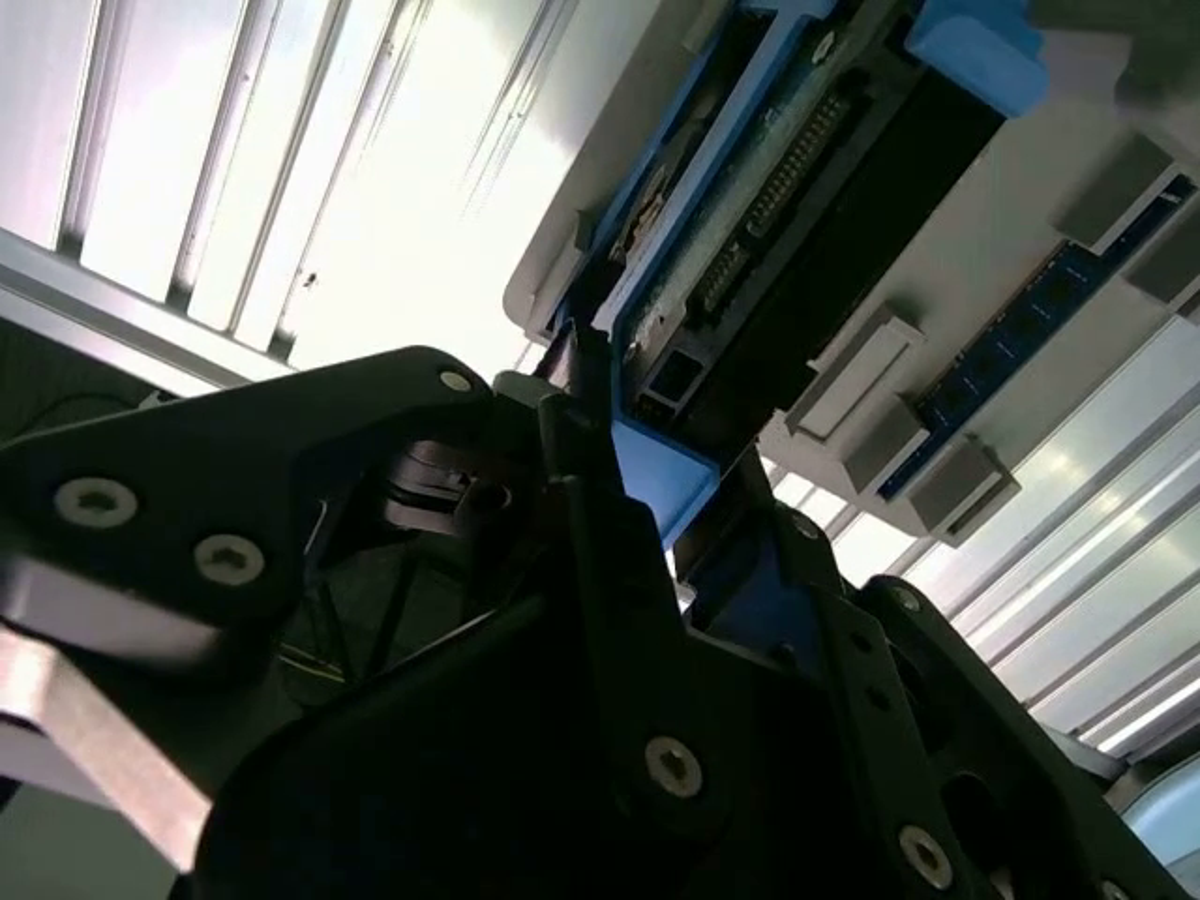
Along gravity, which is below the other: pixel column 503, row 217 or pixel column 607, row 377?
Pixel column 503, row 217.
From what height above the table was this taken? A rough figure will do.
Roughly 10 inches.
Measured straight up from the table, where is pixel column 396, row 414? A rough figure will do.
Roughly 7 inches.
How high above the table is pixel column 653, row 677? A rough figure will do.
Roughly 8 inches.
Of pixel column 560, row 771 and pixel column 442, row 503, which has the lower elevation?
Pixel column 442, row 503.
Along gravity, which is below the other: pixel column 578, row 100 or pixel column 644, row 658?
Pixel column 578, row 100.
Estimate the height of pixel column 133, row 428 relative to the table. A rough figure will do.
Roughly 8 inches.
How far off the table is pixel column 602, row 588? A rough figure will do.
Roughly 8 inches.
